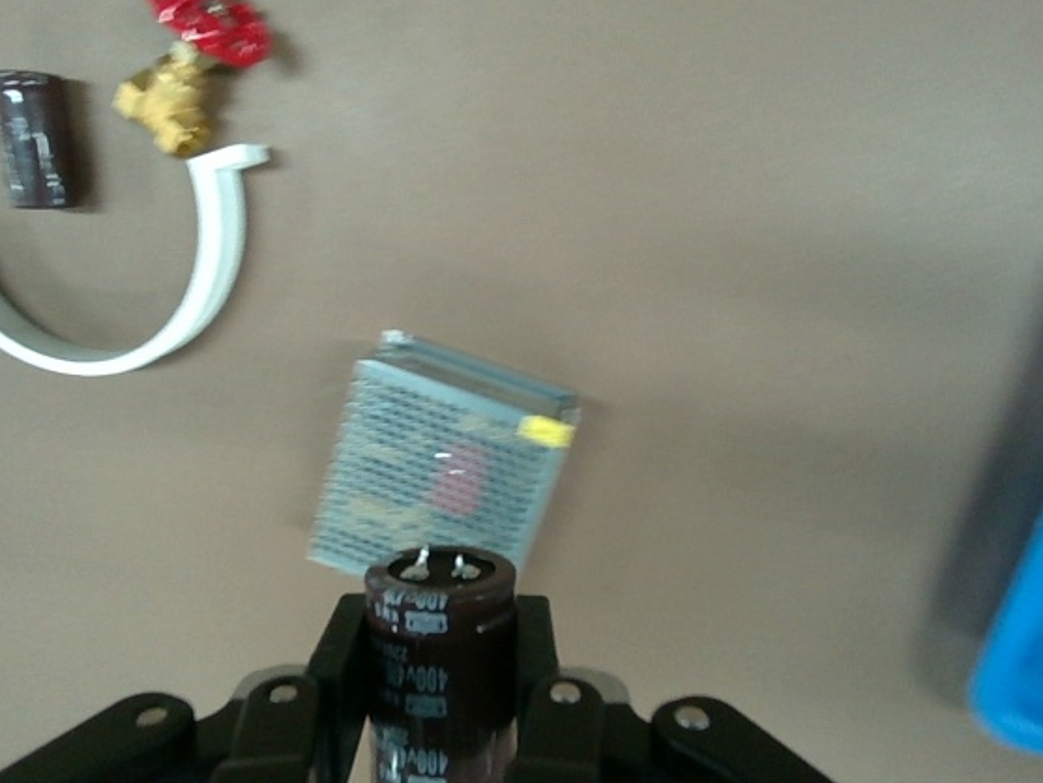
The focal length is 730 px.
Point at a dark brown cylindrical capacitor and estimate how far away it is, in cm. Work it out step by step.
Position in the image: (29, 98)
Edge pixels: (26, 72), (47, 207)
Apparent span = sqrt((47 - 26)**2 + (207 - 72)**2) = 137 px
True span ~ 6.0 cm
Distance from the camera = focal length * true span / apparent span = 730 * 6.0 / 137 = 32.0 cm
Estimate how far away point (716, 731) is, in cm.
10.5
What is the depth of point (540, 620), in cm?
14.8
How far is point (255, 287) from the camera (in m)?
0.37
